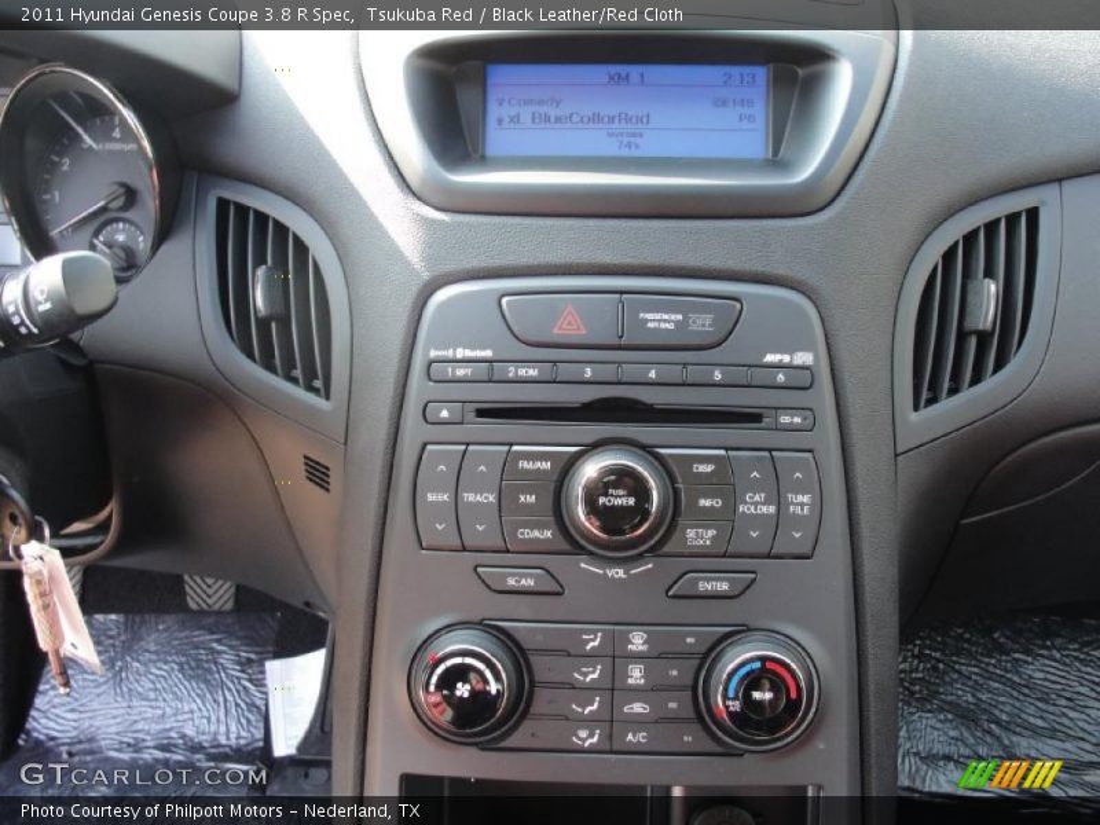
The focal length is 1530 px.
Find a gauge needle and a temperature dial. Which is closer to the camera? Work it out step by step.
Gauge needle: pixel (92, 209), depth ~ 72.5 cm
Temperature dial: pixel (468, 684), depth ~ 64.9 cm
Compare the depths: 64.9 < 72.5
Closer to the camera: temperature dial
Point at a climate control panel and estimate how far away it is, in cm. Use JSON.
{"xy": [612, 688], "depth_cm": 65.9}
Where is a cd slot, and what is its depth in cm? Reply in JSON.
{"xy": [622, 413], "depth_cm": 66.4}
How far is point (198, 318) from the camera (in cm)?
72.5
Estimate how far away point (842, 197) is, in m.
0.67
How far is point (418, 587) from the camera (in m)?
0.67
